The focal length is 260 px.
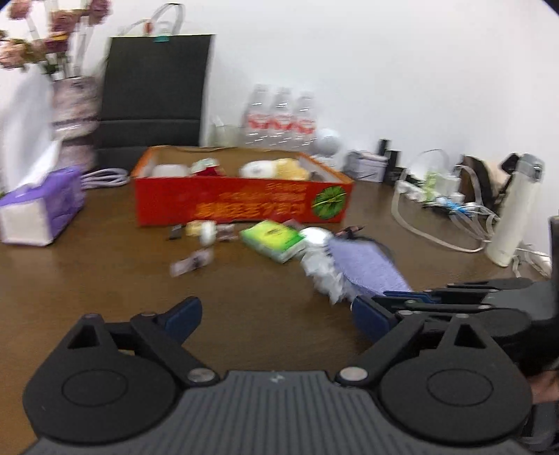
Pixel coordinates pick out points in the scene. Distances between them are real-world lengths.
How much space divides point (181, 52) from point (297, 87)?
1.068ft

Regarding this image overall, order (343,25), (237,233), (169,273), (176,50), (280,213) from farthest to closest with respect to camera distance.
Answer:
(343,25) → (176,50) → (280,213) → (237,233) → (169,273)

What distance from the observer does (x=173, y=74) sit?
441 mm

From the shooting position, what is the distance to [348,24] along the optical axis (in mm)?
555

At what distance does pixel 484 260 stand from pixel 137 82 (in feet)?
2.589

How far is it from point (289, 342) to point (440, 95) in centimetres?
100.7

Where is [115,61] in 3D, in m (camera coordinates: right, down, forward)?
(-0.341, -0.363, 0.379)

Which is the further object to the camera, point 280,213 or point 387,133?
point 387,133

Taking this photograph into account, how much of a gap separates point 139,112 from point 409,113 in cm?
81.7

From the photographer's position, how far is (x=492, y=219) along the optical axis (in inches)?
23.79

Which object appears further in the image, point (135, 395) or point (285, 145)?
point (285, 145)

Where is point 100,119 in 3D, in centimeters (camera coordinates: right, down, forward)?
(-38.0, -24.6, 42.2)

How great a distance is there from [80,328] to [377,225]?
0.451 metres

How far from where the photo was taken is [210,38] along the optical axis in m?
0.423

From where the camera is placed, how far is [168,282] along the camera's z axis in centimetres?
23.7

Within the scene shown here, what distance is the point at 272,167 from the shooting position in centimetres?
51.1

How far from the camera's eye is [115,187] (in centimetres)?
42.9

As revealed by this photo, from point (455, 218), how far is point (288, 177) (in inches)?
18.30

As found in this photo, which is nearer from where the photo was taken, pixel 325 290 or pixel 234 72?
pixel 325 290

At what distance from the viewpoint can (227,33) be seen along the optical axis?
1.653ft

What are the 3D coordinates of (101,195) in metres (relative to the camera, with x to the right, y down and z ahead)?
(-0.318, -0.071, 0.390)

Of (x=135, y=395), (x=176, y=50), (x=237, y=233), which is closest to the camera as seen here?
(x=135, y=395)

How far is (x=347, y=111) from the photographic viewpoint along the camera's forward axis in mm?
697
